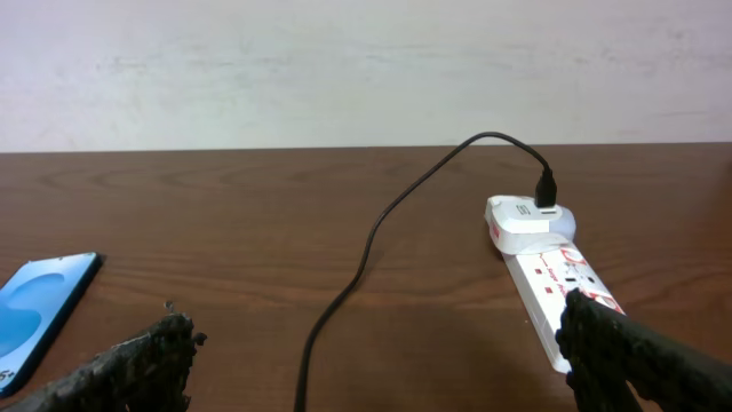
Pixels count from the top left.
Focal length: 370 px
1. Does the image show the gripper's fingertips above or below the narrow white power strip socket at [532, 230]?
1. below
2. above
1.
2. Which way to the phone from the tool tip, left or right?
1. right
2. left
2.
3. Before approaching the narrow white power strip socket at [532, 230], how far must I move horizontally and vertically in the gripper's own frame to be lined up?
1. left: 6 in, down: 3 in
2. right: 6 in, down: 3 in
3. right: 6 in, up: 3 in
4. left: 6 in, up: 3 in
2.
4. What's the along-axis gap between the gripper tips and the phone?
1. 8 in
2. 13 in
1.
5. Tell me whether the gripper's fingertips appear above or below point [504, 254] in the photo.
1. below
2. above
1.
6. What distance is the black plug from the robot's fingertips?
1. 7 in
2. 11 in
2.
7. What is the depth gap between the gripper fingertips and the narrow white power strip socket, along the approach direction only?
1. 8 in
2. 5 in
1.
